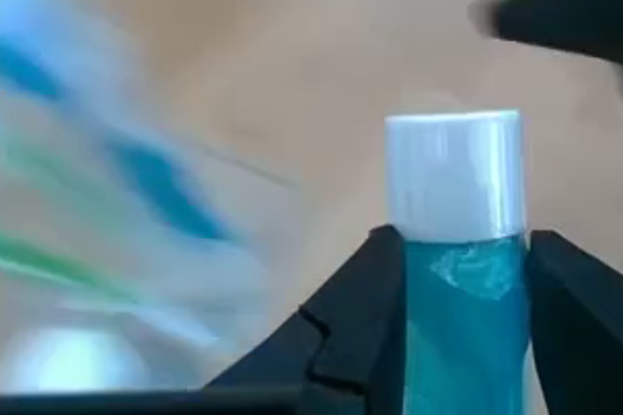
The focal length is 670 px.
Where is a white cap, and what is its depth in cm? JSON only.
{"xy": [457, 169], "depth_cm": 10.1}
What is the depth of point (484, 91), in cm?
35.4
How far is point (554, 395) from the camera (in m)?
0.09
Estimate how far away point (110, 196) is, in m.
0.27
